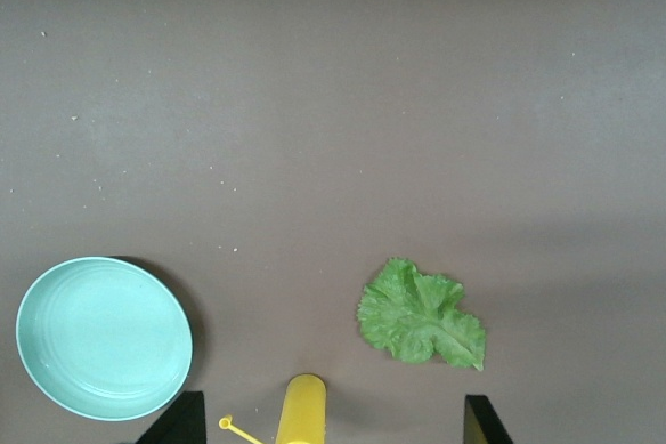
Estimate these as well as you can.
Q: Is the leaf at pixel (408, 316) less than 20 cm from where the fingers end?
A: no
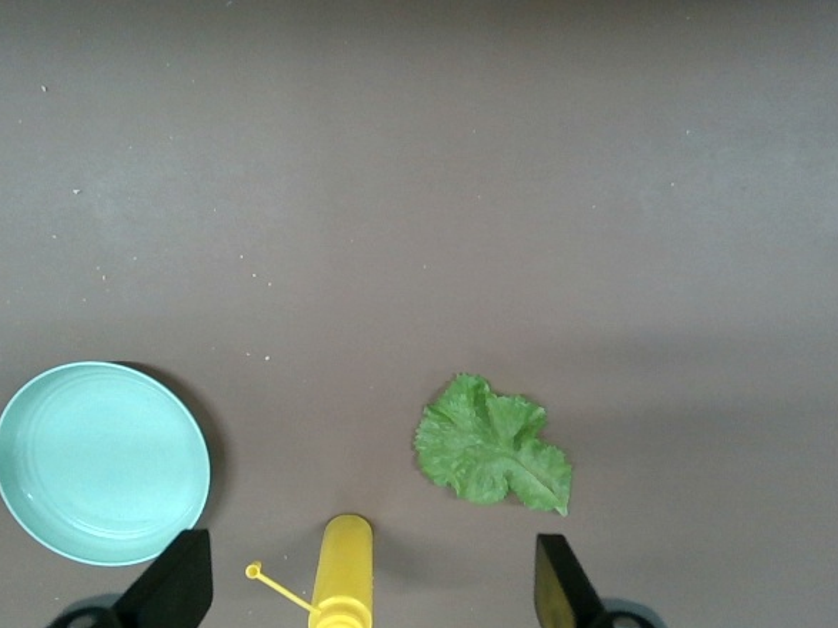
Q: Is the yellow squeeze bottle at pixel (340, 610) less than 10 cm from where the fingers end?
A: no
